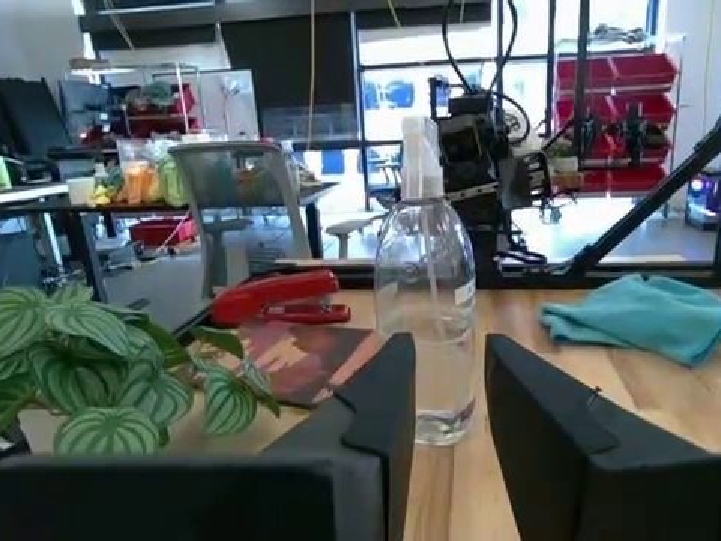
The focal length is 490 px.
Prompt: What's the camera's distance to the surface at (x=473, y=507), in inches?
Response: 12.5 in

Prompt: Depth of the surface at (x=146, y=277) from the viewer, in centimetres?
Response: 358.0 cm

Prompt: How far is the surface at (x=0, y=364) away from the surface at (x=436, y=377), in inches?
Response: 11.5 in

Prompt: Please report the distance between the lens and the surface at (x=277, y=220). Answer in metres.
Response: 1.672 m

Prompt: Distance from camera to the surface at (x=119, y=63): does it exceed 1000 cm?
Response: No

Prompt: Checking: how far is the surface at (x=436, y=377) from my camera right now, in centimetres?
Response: 35.9 cm

